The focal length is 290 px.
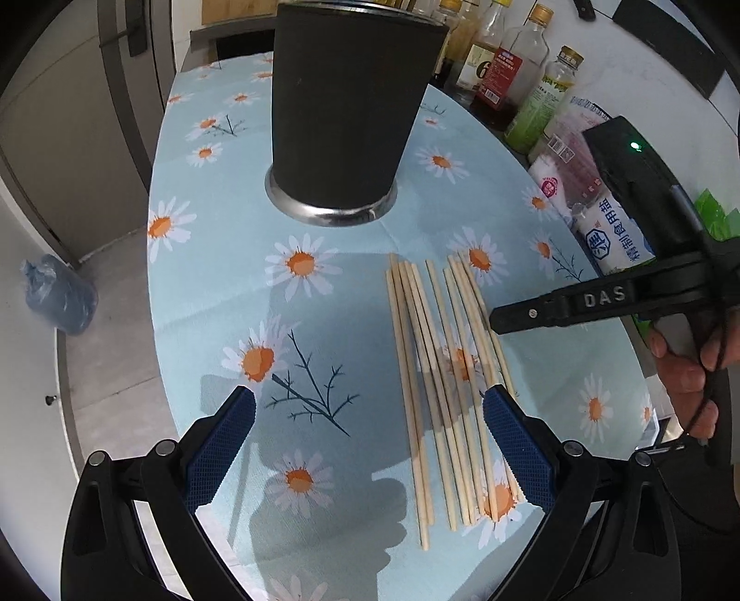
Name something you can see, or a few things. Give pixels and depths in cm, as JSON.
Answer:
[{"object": "table", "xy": [222, 287], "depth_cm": 18.0}, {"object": "dark holder", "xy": [342, 111], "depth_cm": 13.6}]

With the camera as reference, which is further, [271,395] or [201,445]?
[271,395]

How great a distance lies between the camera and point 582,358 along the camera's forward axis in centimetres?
21.9

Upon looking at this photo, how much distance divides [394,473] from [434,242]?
0.592ft

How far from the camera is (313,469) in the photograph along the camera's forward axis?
145mm

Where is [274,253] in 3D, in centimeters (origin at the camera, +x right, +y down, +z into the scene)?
(-7.1, -4.1, 19.8)

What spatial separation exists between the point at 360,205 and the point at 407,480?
20.2 cm

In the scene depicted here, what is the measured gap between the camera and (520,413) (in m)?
0.09

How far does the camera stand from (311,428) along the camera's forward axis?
0.16m

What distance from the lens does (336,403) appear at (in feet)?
0.54

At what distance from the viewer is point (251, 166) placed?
233 mm

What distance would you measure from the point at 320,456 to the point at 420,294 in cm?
13.0

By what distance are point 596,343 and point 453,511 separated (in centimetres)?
22.4

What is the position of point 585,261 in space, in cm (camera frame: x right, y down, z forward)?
(26.2, -5.9, 27.6)

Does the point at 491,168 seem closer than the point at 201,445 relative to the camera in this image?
No

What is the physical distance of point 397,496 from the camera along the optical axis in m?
0.15

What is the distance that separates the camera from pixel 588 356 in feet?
0.72

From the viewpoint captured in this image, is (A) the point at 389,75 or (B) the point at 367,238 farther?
(B) the point at 367,238
